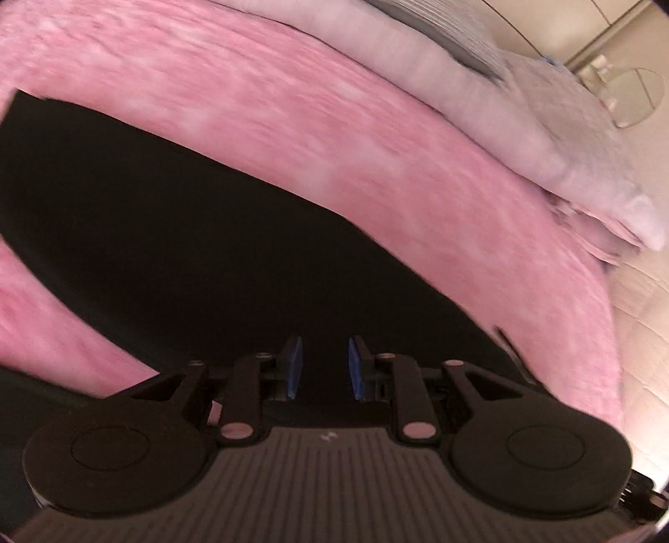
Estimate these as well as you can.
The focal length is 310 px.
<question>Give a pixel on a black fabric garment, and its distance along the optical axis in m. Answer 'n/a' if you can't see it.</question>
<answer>(187, 251), 0.231 metres</answer>
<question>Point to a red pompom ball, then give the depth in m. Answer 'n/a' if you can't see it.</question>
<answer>n/a</answer>
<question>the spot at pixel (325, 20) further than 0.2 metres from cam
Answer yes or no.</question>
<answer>Yes</answer>
